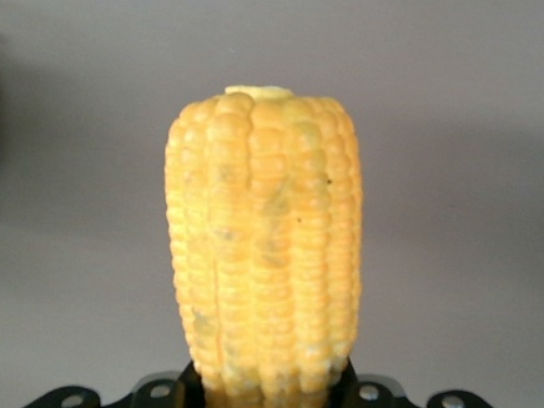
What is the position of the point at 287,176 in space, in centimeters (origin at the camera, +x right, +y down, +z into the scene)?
(0.4, -0.6, 10.5)

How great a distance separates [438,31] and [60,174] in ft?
1.438

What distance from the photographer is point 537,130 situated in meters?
0.454

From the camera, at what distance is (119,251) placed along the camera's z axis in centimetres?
59.2

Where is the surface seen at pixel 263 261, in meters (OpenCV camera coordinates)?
(-0.002, 0.013, 0.109)

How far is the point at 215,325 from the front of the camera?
0.118 metres

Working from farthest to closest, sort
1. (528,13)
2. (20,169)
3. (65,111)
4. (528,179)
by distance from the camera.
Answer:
(20,169), (65,111), (528,179), (528,13)

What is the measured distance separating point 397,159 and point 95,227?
1.170 ft

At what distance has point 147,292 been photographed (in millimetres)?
605

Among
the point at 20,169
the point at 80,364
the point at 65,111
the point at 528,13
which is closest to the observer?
the point at 528,13

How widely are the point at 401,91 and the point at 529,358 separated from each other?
0.347m

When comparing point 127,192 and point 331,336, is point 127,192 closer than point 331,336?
No

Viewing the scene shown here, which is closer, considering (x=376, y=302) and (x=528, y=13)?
(x=528, y=13)

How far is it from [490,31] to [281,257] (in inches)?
16.48

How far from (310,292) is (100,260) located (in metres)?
0.534

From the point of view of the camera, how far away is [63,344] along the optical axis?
0.658 meters

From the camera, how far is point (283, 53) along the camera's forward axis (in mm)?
474

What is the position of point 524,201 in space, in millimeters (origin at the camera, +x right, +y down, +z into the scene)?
(262, -2, 481)

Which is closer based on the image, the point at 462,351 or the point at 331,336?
the point at 331,336

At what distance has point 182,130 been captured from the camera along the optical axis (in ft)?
0.362

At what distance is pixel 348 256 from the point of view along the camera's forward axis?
0.379 feet

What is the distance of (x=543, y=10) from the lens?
0.416m

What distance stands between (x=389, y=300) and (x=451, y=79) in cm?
25.4
